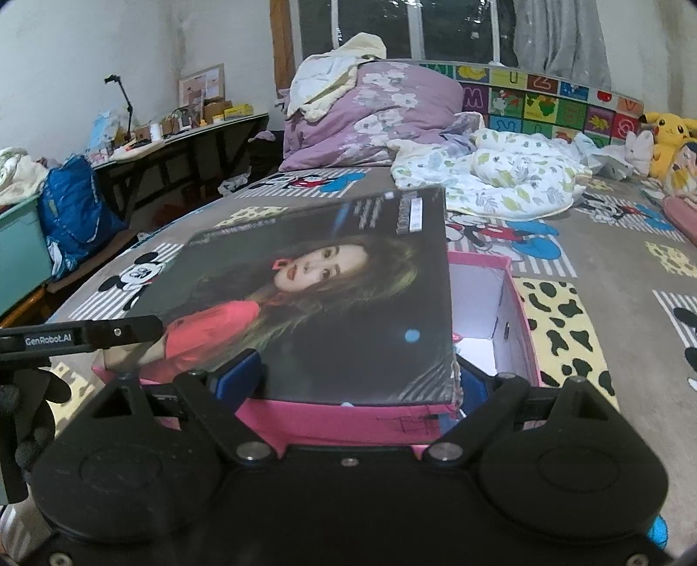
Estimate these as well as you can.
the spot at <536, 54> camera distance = 3 feet
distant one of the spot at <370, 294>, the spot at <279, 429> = the spot at <370, 294>
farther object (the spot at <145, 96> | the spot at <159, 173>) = the spot at <159, 173>
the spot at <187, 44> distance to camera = 5 feet
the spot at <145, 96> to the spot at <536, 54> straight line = 7 feet
